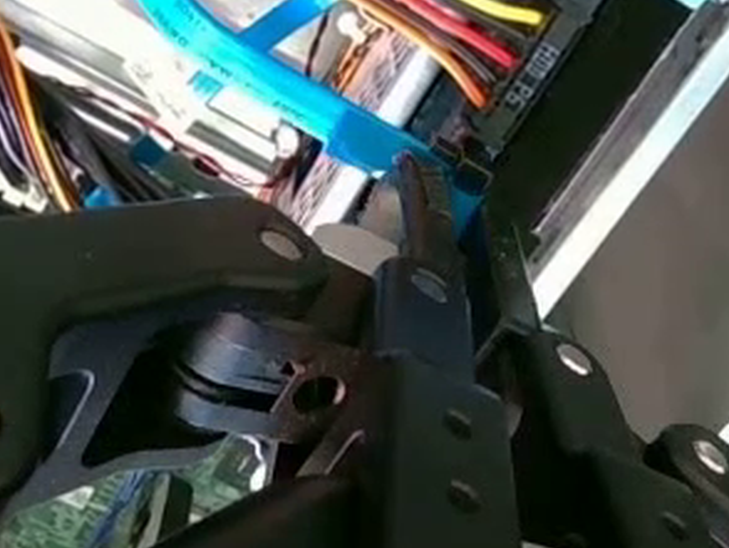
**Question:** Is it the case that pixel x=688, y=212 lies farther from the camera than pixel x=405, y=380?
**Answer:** Yep.

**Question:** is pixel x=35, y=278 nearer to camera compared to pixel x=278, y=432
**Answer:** Yep.

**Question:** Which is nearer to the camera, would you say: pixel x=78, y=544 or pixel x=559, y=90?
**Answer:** pixel x=559, y=90

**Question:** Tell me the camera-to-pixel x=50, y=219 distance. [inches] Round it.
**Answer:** 4

